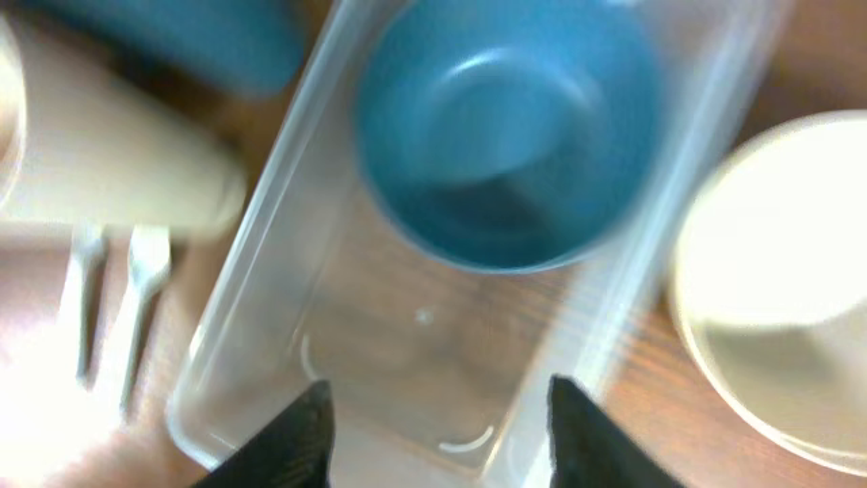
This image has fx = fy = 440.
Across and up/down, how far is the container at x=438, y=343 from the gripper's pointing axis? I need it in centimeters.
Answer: The sideways and vertical offset from the gripper's axis to the container at x=438, y=343 is 0.5 cm to the right and 11.8 cm down.
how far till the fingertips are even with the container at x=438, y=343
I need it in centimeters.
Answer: About 17.5 cm along the axis.
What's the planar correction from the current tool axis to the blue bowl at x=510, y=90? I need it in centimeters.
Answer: The gripper should go 5.3 cm to the right and 4.1 cm up.
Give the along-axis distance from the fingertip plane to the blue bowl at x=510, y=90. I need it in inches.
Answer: 9.6 in ahead.
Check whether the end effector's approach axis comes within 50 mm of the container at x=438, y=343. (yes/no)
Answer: no
